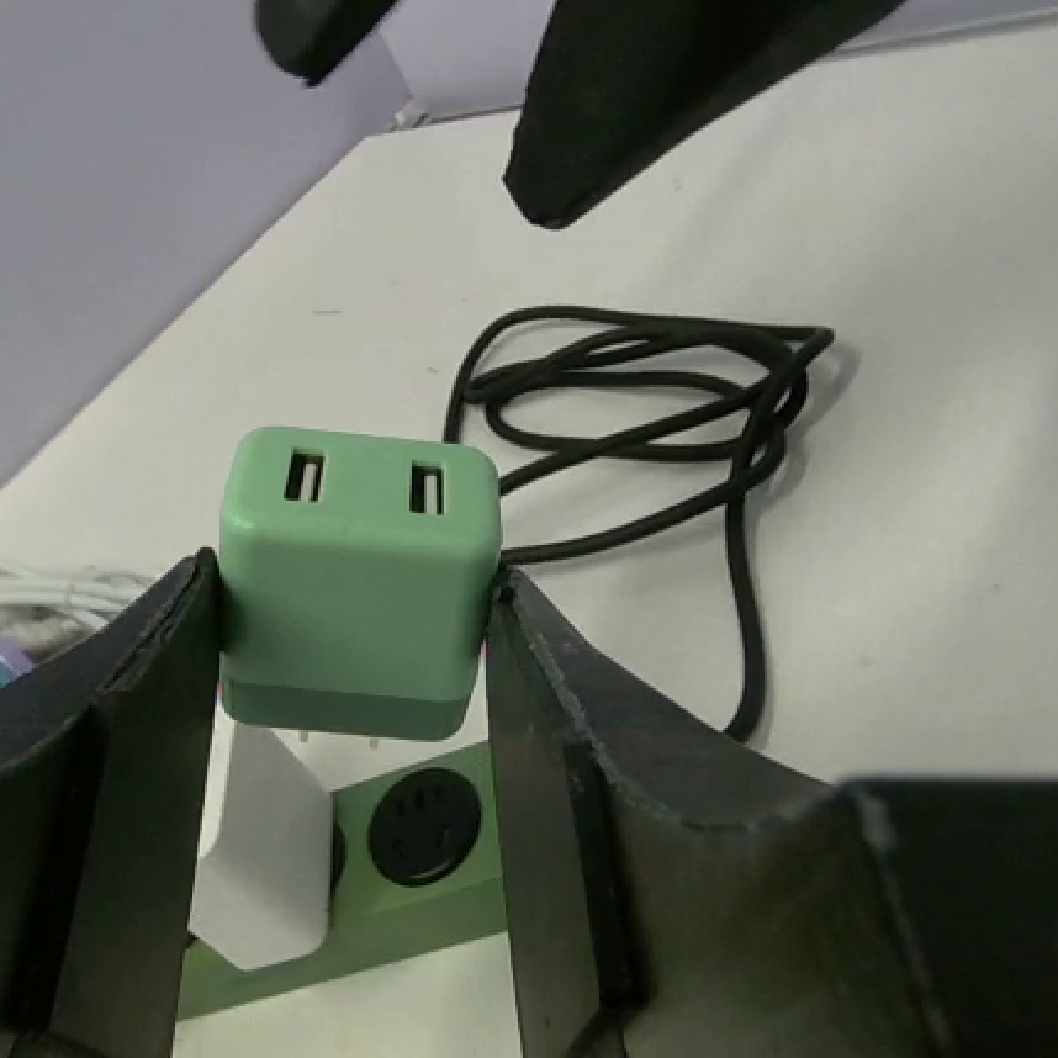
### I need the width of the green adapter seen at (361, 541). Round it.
It measures about 4 centimetres.

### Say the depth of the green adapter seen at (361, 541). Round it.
Estimated at 13 centimetres.

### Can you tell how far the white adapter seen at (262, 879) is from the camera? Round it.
Somewhere near 25 centimetres.

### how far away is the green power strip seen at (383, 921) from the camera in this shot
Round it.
The green power strip seen at (383, 921) sits about 28 centimetres away.

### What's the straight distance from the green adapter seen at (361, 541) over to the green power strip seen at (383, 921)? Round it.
Straight line: 19 centimetres.

